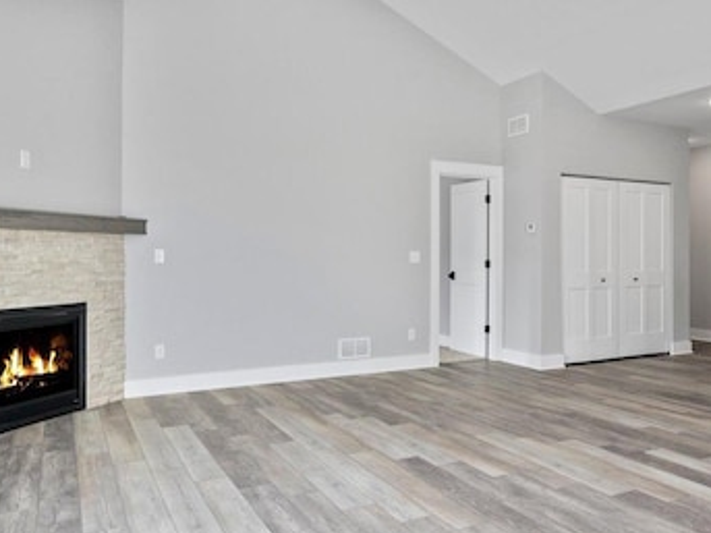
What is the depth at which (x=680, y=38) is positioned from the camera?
206 inches

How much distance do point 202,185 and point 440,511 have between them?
147 inches

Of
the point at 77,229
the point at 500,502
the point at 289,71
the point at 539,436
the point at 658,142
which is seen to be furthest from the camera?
the point at 658,142

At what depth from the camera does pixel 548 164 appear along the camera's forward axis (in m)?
6.58

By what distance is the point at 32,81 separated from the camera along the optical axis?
495 centimetres

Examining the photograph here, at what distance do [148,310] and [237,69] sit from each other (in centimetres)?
217

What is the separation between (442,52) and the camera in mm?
6809

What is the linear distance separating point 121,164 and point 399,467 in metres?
3.38

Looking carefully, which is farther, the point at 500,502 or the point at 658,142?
the point at 658,142

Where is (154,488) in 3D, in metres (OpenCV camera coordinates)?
(-0.97, 1.10, 3.49)

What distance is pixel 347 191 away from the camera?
21.0 ft

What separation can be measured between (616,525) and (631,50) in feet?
14.6

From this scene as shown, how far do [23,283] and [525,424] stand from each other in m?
3.50

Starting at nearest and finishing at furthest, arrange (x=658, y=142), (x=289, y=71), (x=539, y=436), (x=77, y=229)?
(x=539, y=436) < (x=77, y=229) < (x=289, y=71) < (x=658, y=142)

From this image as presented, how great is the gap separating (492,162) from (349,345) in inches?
98.1

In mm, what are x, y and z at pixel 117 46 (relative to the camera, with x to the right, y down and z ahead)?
(-1813, -1705, 5456)

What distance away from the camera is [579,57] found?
6.08 meters

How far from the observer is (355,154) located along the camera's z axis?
6425mm

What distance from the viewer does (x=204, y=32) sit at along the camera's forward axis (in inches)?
229

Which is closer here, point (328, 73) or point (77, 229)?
point (77, 229)

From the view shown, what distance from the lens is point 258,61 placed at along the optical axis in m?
6.03

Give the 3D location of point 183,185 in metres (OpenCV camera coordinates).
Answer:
(-1.39, -0.67, 5.76)

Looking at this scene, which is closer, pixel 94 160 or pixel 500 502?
pixel 500 502
